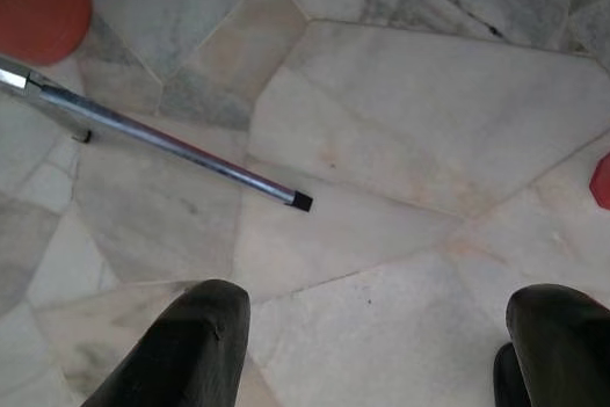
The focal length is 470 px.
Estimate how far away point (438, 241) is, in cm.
64.4
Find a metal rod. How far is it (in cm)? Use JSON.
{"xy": [63, 97], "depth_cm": 45.3}
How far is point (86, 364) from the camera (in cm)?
73.6
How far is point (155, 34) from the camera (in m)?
0.752
